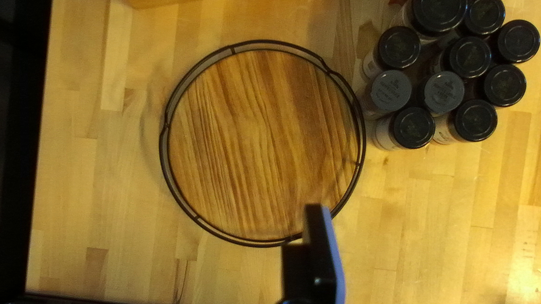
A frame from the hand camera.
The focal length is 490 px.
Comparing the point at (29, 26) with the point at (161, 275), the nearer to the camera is the point at (161, 275).
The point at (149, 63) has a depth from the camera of 62 centimeters.
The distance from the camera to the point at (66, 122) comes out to 61 centimeters.
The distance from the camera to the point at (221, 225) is 59 centimeters.
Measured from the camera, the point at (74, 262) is 61 centimeters away.
